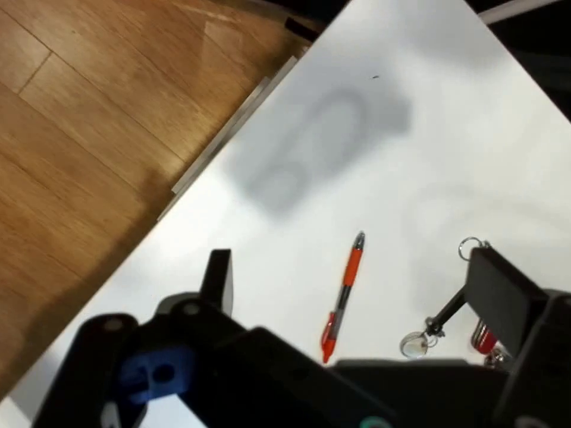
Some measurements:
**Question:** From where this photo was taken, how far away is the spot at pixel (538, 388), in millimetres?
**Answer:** Roughly 80 mm from the viewpoint.

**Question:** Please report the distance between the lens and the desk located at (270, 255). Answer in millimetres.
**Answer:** The camera is 452 mm from the desk located at (270, 255).

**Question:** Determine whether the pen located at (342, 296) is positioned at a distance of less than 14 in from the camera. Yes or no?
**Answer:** no

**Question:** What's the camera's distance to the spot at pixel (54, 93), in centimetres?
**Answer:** 110 cm or so.

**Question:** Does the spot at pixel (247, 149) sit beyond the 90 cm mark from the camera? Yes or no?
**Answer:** no

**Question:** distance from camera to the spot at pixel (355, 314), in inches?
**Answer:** Looks like 19 in.

